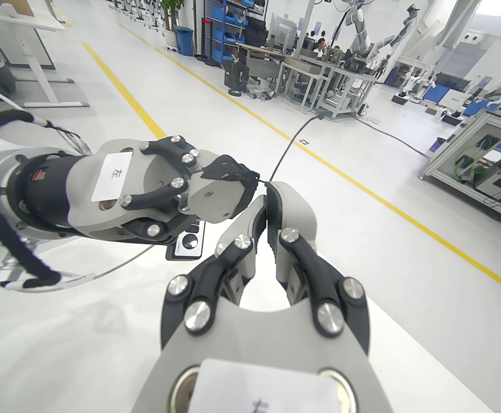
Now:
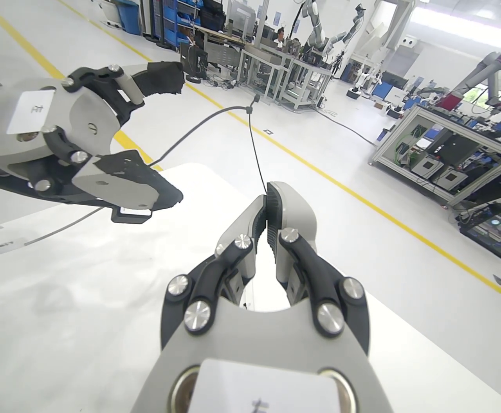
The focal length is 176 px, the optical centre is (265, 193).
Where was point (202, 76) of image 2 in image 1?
[242, 89]
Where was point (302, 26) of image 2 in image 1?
[344, 32]
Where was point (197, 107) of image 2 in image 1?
[236, 119]
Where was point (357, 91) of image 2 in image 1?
[405, 96]
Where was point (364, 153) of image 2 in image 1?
[413, 165]
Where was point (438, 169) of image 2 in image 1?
out of view
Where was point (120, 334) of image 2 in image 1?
hidden
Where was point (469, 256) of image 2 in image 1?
out of view
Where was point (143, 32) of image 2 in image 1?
[194, 53]
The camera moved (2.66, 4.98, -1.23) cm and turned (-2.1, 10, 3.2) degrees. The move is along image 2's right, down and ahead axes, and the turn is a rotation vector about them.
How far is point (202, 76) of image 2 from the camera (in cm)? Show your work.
Match in image 1: (242, 89)
Lens distortion: small
Corrected for the turn = (242, 89) rotated by (2.1, -10, -3.2) degrees = (202, 78)
Parallax in y = 78 - 76 = 2 px, too small to triangulate
Depth by eye ~ 324.3 cm
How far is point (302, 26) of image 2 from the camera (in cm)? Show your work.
Match in image 1: (344, 32)
Lens distortion: small
Corrected for the turn = (344, 32) rotated by (2.1, -10, -3.2) degrees = (303, 26)
Parallax in x = 303 - 302 = 1 px, too small to triangulate
Depth by eye ~ 335.4 cm
